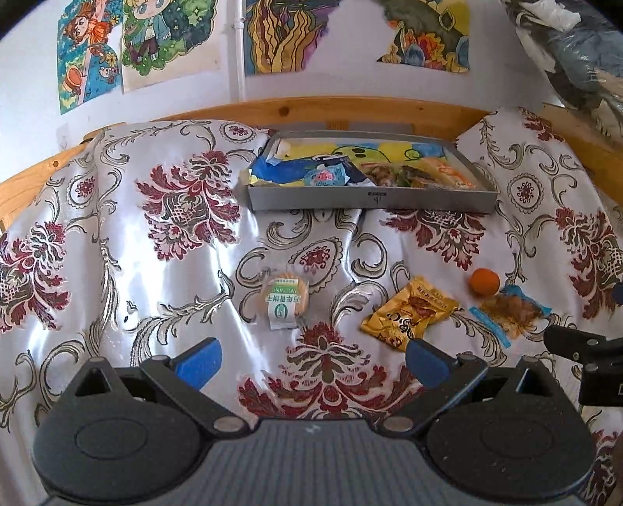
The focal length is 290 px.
Operator: If both were the same real size, which would look smaller in the photo: the round wrapped biscuit @ <285, 299> or the wooden rail @ <350, 111>?
[1] the round wrapped biscuit [2] the wooden rail
Robot: 2
Operator: If this photo were mirrored by mistake, on which side of the golden packet @ <409, 317> would the round wrapped biscuit @ <285, 299> appear, right or left?
[1] right [2] left
Robot: 1
Operator: Would `dist(the wooden rail @ <350, 111>) < dist(the golden packet @ <409, 317>)` evaluate to true, with dist measured from the camera?
[1] yes [2] no
Robot: 2
